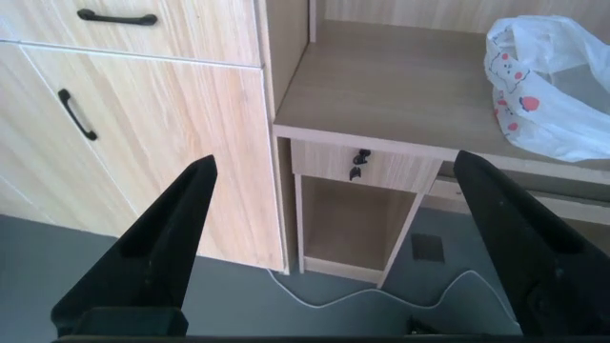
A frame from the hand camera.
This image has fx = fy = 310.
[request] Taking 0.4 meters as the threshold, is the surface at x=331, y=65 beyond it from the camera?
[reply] Yes.
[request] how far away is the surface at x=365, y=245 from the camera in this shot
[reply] The depth is 1.045 meters.
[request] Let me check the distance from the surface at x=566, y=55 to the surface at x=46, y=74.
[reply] Best guess: 1.019 meters.
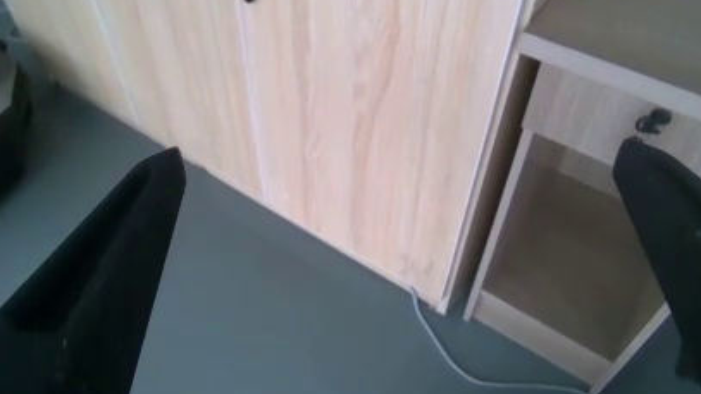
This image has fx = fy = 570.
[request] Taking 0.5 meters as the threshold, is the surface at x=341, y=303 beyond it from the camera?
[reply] Yes.
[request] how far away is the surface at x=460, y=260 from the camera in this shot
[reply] The depth is 1.005 meters.
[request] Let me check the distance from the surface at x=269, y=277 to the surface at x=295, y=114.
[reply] Best guess: 0.405 meters.
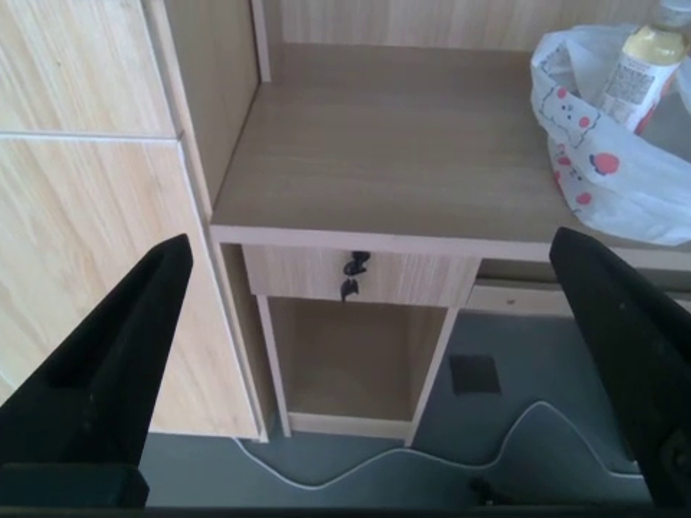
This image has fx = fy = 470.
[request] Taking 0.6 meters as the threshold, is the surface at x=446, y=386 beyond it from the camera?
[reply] Yes.
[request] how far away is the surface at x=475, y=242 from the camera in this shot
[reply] The depth is 0.533 meters.
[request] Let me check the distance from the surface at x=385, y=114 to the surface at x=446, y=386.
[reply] Best guess: 0.706 meters.
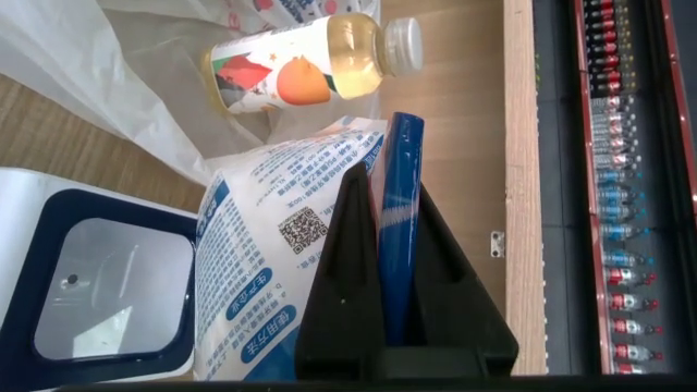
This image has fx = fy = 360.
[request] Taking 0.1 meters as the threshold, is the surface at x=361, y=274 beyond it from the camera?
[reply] No.
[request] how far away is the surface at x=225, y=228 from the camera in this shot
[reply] The depth is 0.129 meters.
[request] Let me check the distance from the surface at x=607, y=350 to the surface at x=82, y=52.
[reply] Best guess: 1.878 meters.
